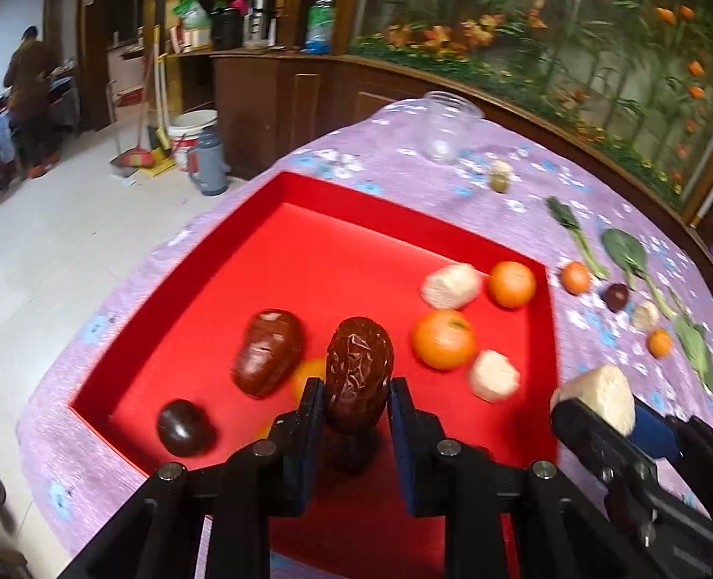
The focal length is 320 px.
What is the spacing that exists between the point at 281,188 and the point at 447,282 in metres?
0.158

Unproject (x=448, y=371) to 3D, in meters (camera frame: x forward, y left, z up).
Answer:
(0.186, -0.057, -0.050)

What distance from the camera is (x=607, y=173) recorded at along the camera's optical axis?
3.094ft

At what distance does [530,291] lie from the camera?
213 mm

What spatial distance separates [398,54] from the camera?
42.36 inches

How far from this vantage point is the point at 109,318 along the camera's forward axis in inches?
6.33

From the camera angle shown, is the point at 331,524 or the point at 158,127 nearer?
the point at 331,524

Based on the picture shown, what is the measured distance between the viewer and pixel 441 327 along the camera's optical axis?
17.2 centimetres

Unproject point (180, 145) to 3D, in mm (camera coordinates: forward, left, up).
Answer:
(1456, 993, 829)

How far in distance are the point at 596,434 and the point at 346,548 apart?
119 mm

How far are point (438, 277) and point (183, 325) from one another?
16.7 cm

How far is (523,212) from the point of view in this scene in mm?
346

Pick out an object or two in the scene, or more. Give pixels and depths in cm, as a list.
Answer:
- dark plum [185,428]: 11.8 cm
- red tray [337,204]: 25.7 cm
- wrinkled brown date [358,372]: 10.9 cm

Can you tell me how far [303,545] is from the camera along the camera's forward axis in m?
0.109

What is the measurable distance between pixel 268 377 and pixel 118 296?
13.2 cm

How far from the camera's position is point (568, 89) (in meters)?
0.896

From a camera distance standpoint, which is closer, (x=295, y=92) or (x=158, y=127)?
(x=295, y=92)

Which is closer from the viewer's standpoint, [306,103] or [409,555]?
[409,555]
